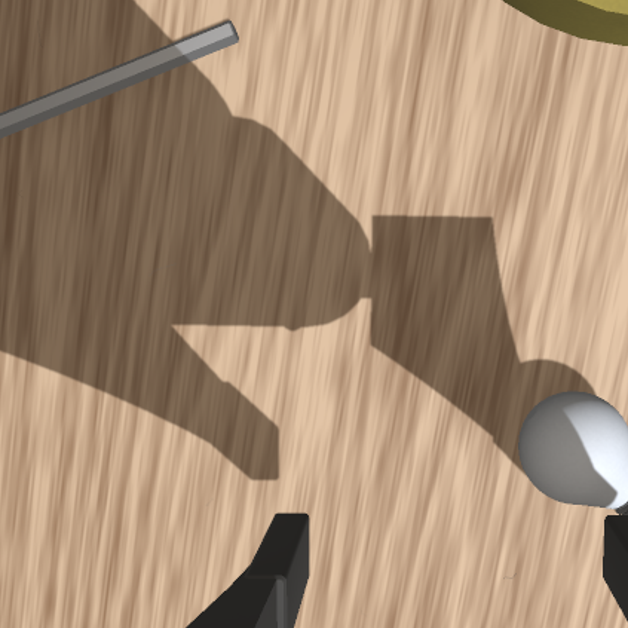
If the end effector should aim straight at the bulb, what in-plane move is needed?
29 mm right; 18 mm up
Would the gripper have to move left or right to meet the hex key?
left
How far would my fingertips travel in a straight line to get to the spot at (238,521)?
62 mm
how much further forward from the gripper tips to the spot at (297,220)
28 mm
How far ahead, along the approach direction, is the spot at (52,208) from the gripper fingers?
29 mm
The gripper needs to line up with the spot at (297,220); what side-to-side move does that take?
36 mm left
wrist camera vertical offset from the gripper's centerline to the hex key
93 mm up
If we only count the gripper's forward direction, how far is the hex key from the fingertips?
24 mm
